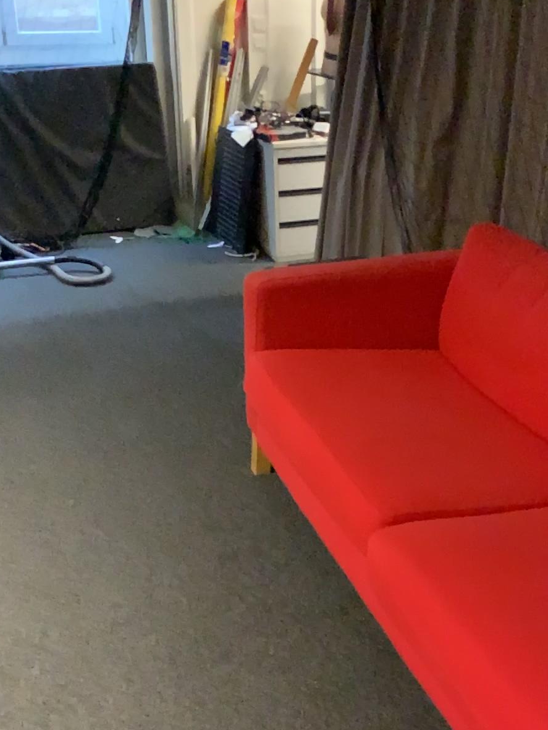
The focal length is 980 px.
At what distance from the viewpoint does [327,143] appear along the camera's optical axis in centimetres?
421

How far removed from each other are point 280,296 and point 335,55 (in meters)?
1.75

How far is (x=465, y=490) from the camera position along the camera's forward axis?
2.09m

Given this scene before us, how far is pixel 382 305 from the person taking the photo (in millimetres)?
2878

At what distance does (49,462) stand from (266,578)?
0.93 m

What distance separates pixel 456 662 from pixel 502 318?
120 cm

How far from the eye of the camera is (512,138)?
328 centimetres

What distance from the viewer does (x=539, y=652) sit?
1.57 m

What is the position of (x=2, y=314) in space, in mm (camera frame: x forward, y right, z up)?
(4391, -1187, 220)

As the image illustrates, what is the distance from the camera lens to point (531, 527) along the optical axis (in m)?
1.97

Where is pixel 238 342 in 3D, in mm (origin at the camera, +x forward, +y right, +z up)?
(3846, -136, 88)

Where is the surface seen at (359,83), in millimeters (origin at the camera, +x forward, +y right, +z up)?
(3967, 346, 1139)

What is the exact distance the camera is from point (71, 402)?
3.50 metres

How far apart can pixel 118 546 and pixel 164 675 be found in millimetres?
549

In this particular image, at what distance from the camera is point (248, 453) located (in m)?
3.10

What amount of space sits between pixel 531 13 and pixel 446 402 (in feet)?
4.53

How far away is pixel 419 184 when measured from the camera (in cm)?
364
